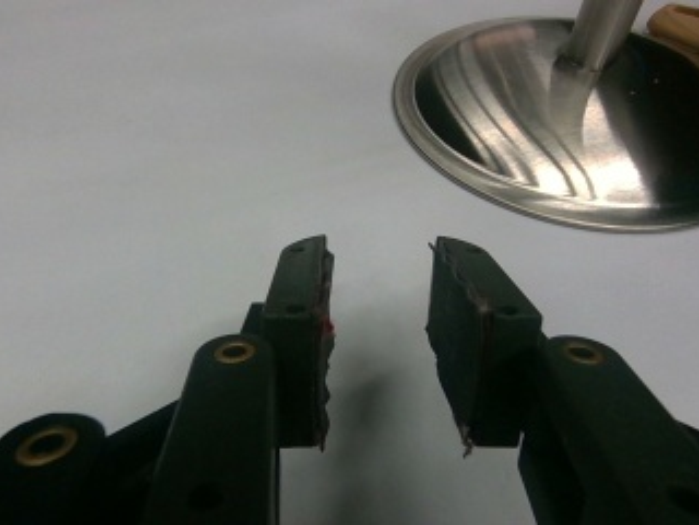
depth of the surface at (643,294) = 13.9 cm
the surface at (241,127) depth = 19.1 cm
the surface at (330,499) or the surface at (422,283) nearer camera = the surface at (330,499)
distant one of the surface at (341,351), the surface at (558,493) = the surface at (341,351)
